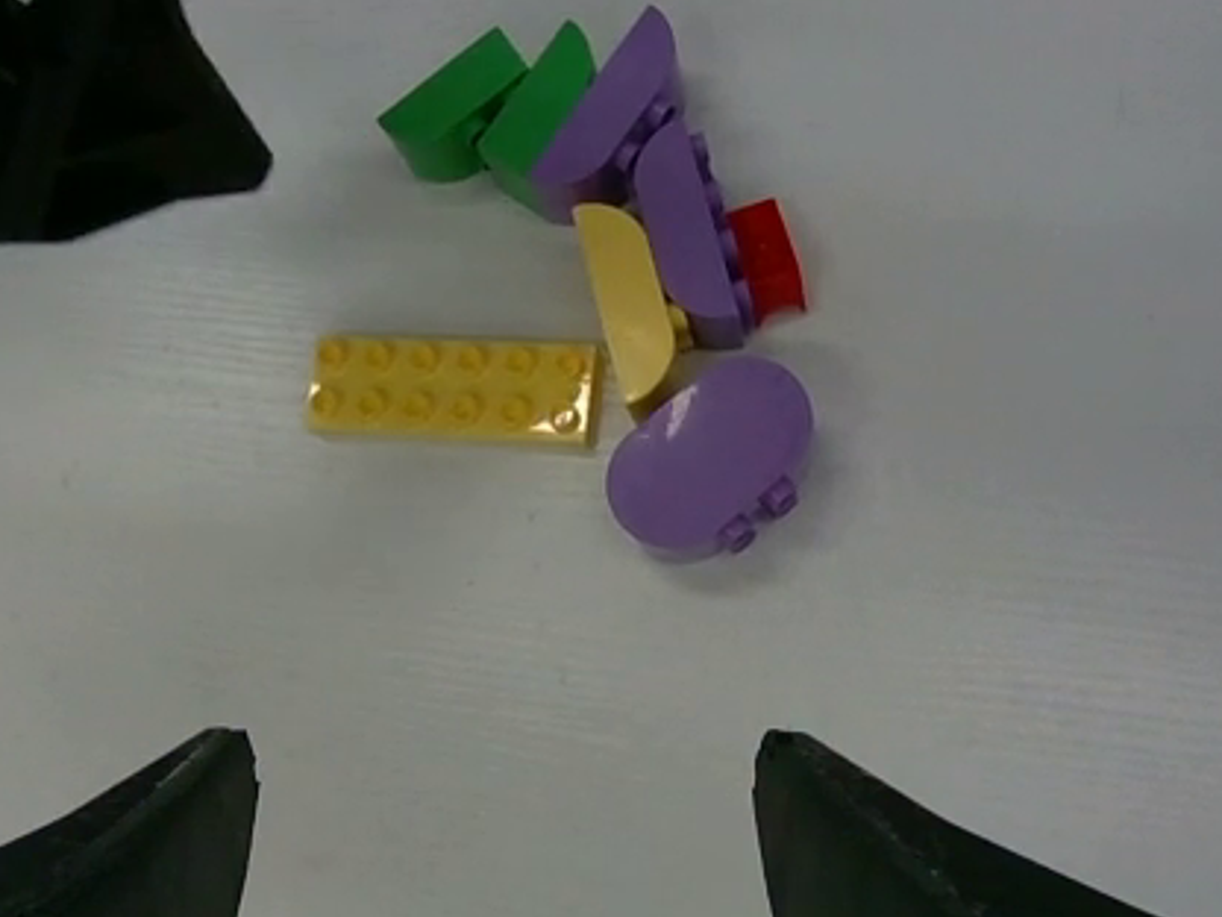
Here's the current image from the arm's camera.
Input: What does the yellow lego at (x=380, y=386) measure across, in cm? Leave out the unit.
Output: 3.2
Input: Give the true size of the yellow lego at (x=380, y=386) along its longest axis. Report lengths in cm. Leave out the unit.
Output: 9.4
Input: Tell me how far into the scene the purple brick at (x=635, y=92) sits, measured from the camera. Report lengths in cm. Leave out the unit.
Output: 34.0
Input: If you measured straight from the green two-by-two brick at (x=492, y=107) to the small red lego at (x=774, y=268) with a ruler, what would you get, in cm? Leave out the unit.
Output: 10.1
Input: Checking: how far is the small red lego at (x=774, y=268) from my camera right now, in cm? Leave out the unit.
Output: 33.7
